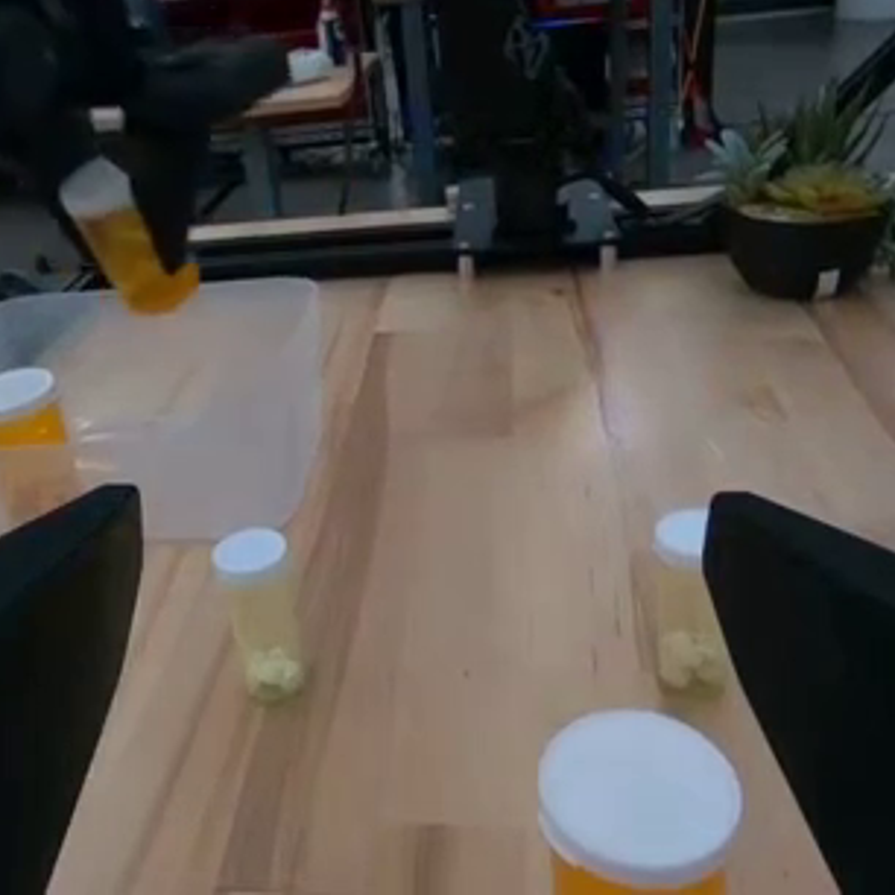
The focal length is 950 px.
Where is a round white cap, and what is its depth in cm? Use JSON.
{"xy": [250, 554], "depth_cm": 32.7}
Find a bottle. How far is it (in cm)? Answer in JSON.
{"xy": [100, 206], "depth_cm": 40.3}
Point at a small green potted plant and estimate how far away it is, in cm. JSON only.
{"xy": [823, 220], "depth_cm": 57.9}
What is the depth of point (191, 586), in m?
0.41
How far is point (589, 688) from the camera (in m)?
0.34
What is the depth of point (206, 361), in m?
0.58
